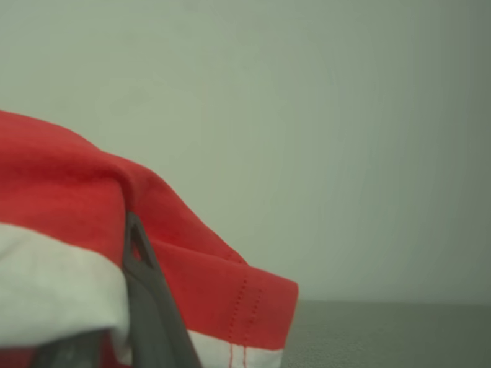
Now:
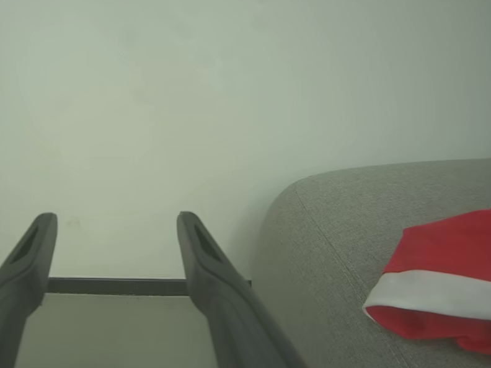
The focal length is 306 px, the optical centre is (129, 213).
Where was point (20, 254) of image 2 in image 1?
on the gripper
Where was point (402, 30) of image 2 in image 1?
[241, 201]
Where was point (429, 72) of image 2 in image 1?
[261, 234]
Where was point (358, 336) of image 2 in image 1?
out of view
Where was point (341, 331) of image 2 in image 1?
out of view
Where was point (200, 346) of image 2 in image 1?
out of view
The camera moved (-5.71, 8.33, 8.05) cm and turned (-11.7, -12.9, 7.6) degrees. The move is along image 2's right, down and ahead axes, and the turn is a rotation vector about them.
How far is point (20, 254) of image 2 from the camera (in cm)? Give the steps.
Same point in image 1: it moves with the camera, so can't triangulate
Estimated depth: about 9.1 cm
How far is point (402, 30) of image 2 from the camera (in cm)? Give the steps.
Same point in image 1: (241, 201)
Lens distortion: too large to triangulate
Estimated depth: about 38.0 cm
